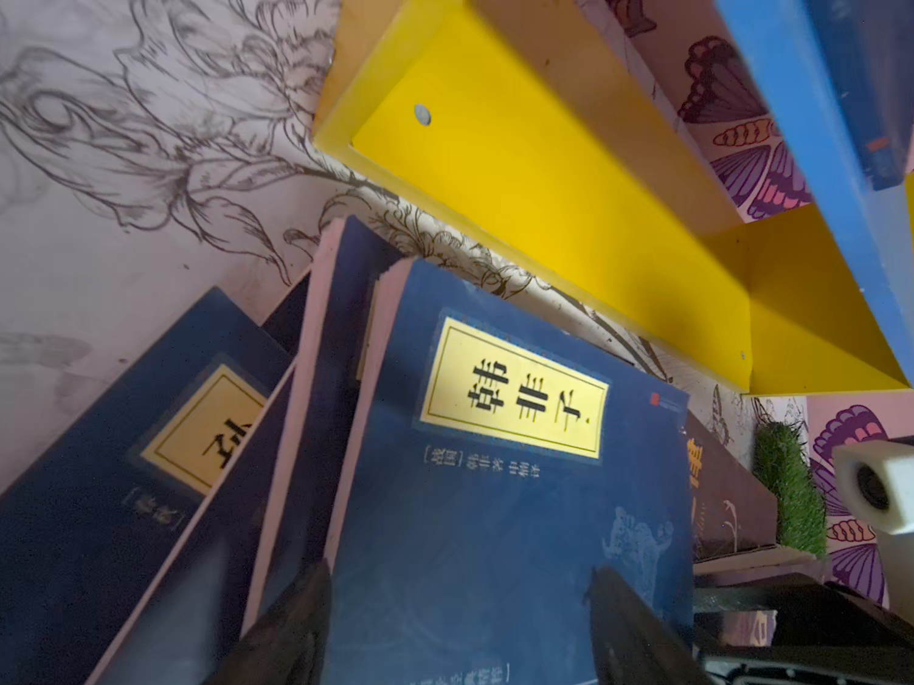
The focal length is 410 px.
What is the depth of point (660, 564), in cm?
18.9
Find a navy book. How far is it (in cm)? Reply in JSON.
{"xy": [515, 475], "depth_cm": 14.0}
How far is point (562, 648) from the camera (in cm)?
14.7
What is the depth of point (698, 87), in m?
0.443
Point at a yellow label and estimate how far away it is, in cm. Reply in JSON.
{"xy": [500, 391], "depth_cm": 13.6}
